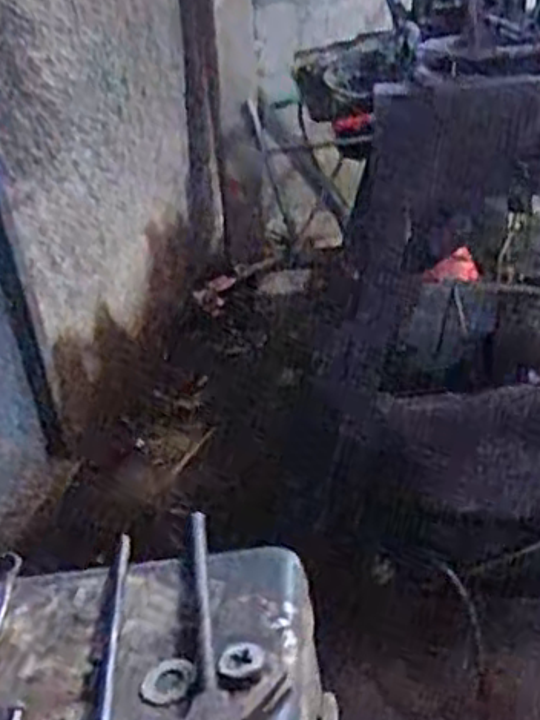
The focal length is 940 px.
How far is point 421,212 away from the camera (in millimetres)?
1849

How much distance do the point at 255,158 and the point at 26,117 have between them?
3.835 ft

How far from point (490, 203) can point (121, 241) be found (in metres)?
0.837

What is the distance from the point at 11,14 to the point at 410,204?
79.0cm

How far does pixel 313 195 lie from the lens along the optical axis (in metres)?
2.761

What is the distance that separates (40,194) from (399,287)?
720 millimetres

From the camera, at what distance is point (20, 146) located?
1775 millimetres

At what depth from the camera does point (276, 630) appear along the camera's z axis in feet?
2.520

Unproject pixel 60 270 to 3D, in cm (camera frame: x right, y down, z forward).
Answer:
(-40.0, -16.9, 187.4)

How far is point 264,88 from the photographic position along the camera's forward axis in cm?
285.6

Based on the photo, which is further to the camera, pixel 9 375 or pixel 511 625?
pixel 9 375

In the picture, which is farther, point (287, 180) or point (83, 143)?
point (287, 180)

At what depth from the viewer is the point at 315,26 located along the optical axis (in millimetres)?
2716

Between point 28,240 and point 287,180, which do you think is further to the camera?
point 287,180

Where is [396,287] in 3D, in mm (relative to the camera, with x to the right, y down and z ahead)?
(262, -149, 1950)

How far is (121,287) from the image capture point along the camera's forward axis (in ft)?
7.037

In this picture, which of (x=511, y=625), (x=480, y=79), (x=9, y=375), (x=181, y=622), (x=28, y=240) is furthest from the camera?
(x=28, y=240)

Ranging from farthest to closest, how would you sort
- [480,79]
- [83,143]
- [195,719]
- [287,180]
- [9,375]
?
[287,180], [83,143], [9,375], [480,79], [195,719]

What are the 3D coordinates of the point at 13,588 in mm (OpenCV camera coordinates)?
(-234, 210, 877)

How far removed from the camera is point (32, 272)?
1.813 metres

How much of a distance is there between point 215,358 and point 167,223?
44.6 cm

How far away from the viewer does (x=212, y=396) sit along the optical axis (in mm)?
2229

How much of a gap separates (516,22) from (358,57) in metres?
0.328
